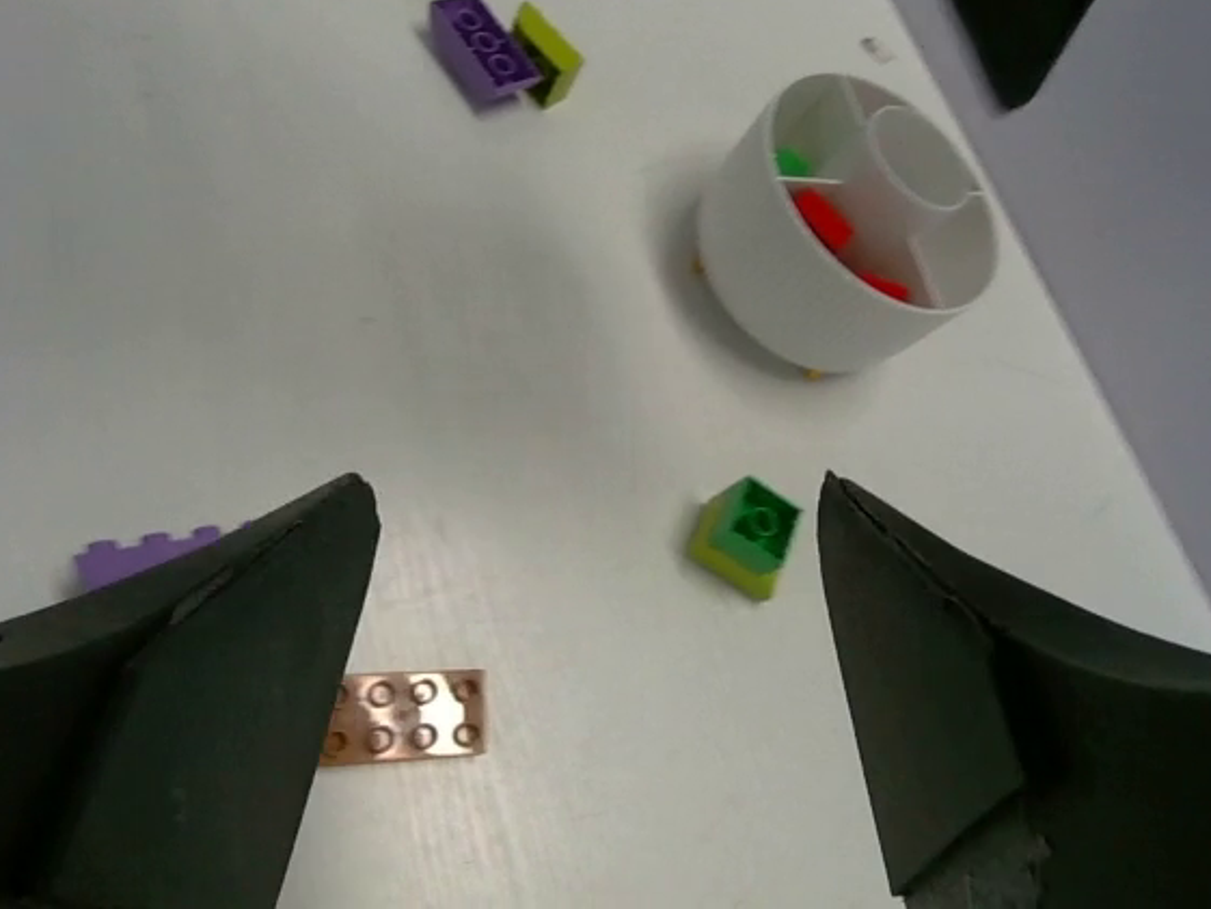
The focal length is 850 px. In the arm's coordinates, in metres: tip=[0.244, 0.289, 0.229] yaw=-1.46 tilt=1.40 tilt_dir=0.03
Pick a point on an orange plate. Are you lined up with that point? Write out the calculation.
Orange plate: pixel (404, 715)
Going straight down, the gripper lands at: (374, 686)
Error right in the image ≈ 0.013 m
Error up in the image ≈ -0.009 m
Image right, in the arm's axes = (cos(yaw), sin(yaw)) = (cos(-1.46), sin(-1.46)) = (0.111, -0.994)
Image up, in the arm's axes = (-sin(yaw), cos(yaw)) = (0.994, 0.111)
Move = error right * image right + error up * image up = 0.013 * (0.111, -0.994) + (-0.009) * (0.994, 0.111) = (-0.008, -0.014) m
New position = tip + move = (0.244, 0.289) + (-0.008, -0.014) = (0.236, 0.275) m
Length of the move = sqrt((-0.008)^2 + (-0.014)^2) = 0.016 m
Lined up (within 0.02 m)? 0.016 < 0.02, so yes
